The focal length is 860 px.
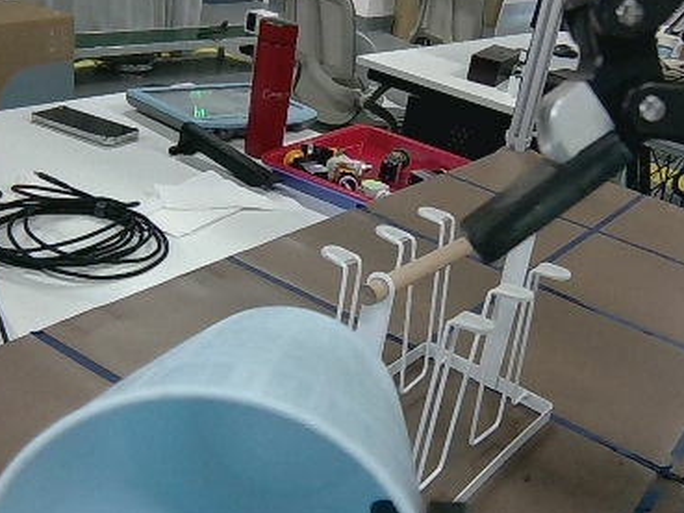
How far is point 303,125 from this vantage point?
5.065 ft

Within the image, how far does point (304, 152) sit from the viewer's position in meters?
1.38

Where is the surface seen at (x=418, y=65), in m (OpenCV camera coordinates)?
(0.202, -0.507, 2.272)

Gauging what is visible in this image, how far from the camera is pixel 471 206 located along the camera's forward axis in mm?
1167

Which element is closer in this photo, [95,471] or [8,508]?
[8,508]

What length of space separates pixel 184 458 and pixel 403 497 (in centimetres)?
8.6

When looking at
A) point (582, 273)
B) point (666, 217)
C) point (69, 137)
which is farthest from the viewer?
point (69, 137)

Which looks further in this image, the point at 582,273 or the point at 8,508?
the point at 582,273

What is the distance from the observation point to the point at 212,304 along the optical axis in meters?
0.82

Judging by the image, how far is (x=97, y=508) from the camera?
19.1cm

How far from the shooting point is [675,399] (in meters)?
0.80

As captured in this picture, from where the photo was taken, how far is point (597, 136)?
0.556ft

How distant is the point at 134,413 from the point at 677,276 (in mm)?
989

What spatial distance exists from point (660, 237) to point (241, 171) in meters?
0.62

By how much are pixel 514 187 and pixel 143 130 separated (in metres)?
1.34

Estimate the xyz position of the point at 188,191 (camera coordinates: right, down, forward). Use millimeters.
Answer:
(-221, -93, 1241)

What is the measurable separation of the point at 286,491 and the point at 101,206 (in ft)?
3.15

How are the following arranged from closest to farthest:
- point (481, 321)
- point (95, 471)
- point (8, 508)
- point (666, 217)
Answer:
point (8, 508), point (95, 471), point (481, 321), point (666, 217)

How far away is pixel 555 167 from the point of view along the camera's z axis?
173mm

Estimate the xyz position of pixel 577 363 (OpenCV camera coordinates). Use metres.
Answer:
(0.228, 0.104, 0.830)

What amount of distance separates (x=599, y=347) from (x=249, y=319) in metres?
0.73

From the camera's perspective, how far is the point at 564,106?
0.560ft

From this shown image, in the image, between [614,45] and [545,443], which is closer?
[614,45]
